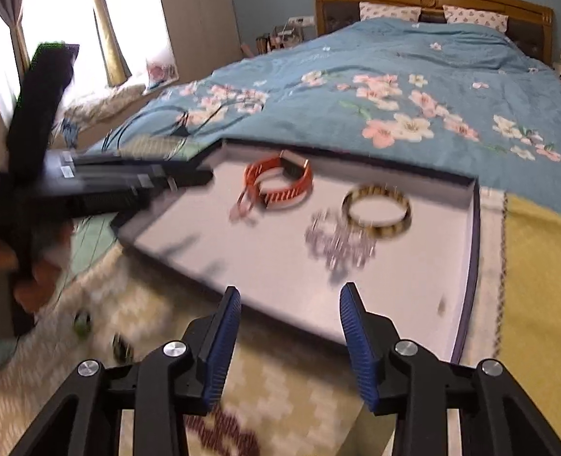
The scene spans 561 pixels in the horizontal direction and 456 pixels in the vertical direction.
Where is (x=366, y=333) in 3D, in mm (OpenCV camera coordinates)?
(27, 33, 86)

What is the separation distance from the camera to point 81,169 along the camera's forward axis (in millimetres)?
154

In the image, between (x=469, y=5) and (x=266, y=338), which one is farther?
(x=469, y=5)

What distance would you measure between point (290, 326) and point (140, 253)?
0.149 meters

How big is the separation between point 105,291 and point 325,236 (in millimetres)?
204

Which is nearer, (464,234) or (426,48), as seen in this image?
(464,234)

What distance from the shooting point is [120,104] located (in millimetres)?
1856

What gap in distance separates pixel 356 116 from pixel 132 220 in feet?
1.431

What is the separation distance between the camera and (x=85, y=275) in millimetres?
251

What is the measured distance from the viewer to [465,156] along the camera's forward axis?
0.420m

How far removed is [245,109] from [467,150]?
2.069 ft

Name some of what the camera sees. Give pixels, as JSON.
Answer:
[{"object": "dark red bead bracelet", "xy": [229, 442]}]

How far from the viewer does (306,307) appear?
19.7cm

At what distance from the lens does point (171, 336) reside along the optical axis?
194 millimetres

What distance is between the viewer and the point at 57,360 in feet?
0.587

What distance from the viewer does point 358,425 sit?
132 millimetres

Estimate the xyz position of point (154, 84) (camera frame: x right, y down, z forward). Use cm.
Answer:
(-109.1, -122.0, 216.9)

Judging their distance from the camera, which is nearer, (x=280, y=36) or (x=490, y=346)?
(x=490, y=346)
